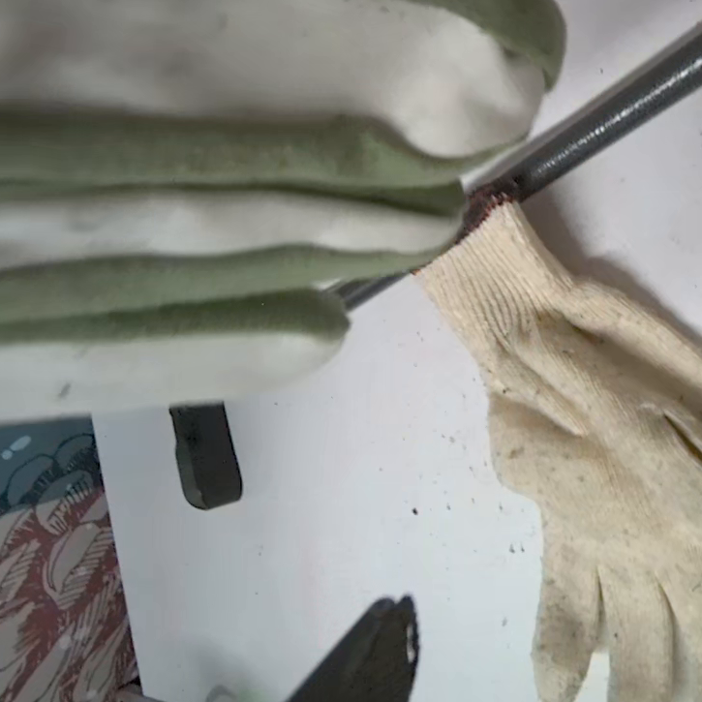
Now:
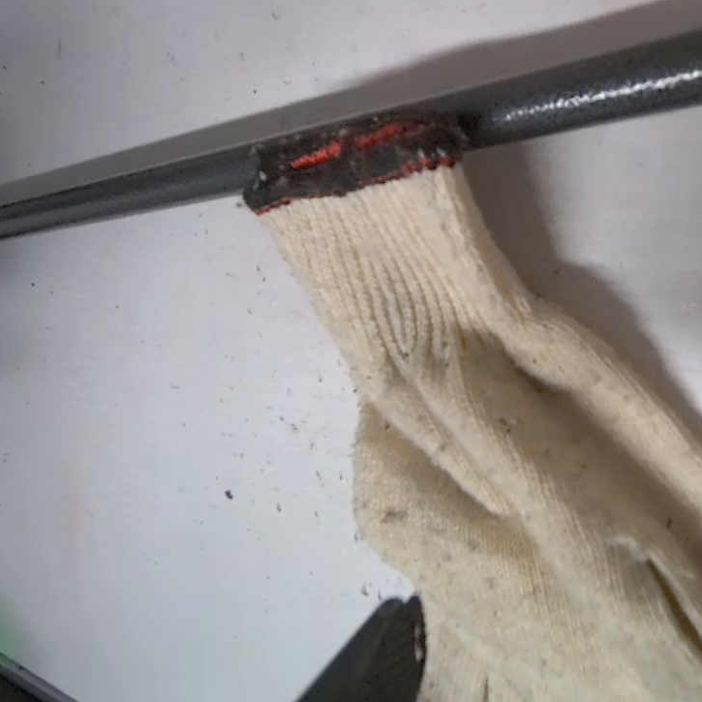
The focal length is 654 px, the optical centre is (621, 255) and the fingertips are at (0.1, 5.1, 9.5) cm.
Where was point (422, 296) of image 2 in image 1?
[512, 297]
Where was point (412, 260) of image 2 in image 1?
[502, 274]
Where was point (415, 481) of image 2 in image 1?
[527, 427]
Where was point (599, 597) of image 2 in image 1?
[637, 442]
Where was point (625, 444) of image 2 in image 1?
[646, 357]
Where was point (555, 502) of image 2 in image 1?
[602, 390]
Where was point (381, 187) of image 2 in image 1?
[477, 229]
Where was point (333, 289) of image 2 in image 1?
[461, 308]
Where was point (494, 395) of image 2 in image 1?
[559, 340]
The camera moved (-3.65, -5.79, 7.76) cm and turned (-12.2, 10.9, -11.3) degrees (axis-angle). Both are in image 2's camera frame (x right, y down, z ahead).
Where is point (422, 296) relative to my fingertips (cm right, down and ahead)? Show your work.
Same point in image 1: (512, 297)
Lens distortion: small
With the camera's turn undone = (512, 297) rotated by (12.2, -10.9, 11.3) degrees = (384, 119)
Disparity in y = 119 - 296 = -177 px
Pixels from centre = 119 - 255 = -136 px
Depth = (focal length * move down - pixels from centre * move ahead) / disparity = (654 * (-5.79) - (-136) * 7.76) / (-177) = (-3786.66 - (-1055.36)) / (-177) = -2731.3 / (-177) = 15.4 cm
Right of the camera = (x - centre x) * depth / focal length = (422 - 621) * 15.4 / 654 = -4.7 cm
Down from the camera = (y - centre y) * depth / focal length = (296 - 255) * 15.4 / 654 = 1.0 cm
From the fingertips = (right, down, depth) - fingertips = (-4.7, 1.0, 15.4) - (0.1, 5.1, 9.5) = (-4.8, -4.1, 5.9) cm
Would the fingertips close on that exact spot? no
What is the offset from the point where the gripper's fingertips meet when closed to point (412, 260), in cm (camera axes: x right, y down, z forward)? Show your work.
Same point in image 1: (502, 274)
Lens distortion: small
With the camera's turn undone = (502, 274) rotated by (12.2, -10.9, 11.3) degrees = (376, 92)
Disparity in y = 92 - 260 = -168 px
Pixels from centre = 92 - 255 = -163 px
Depth = (focal length * move down - pixels from centre * move ahead) / disparity = (654 * (-5.79) - (-163) * 7.76) / (-168) = (-3786.66 - (-1264.88)) / (-168) = -2521.78 / (-168) = 15.0 cm
Right of the camera = (x - centre x) * depth / focal length = (412 - 621) * 15.0 / 654 = -4.8 cm
Down from the camera = (y - centre y) * depth / focal length = (260 - 255) * 15.0 / 654 = 0.1 cm
From the fingertips = (right, down, depth) - fingertips = (-4.8, 0.1, 15.0) - (0.1, 5.1, 9.5) = (-4.9, -5.0, 5.5) cm
Would the fingertips close on that exact spot? no
